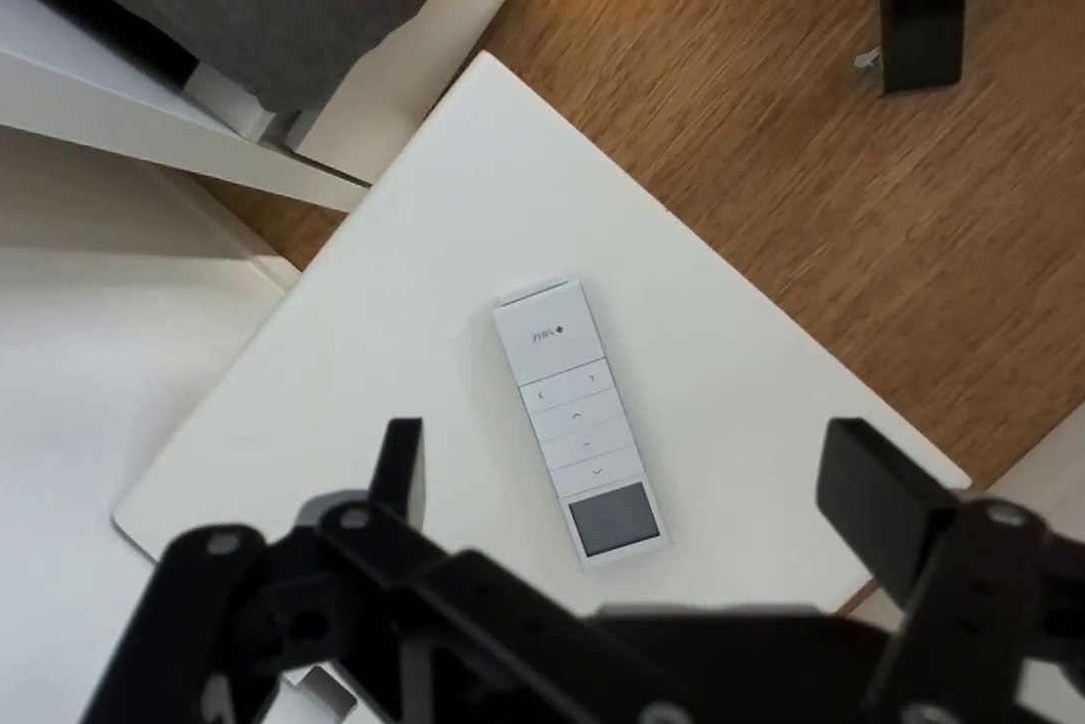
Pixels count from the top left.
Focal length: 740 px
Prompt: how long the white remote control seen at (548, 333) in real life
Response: Somewhere around 12.8 centimetres.

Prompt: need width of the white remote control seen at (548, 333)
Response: It measures about 4.1 centimetres.

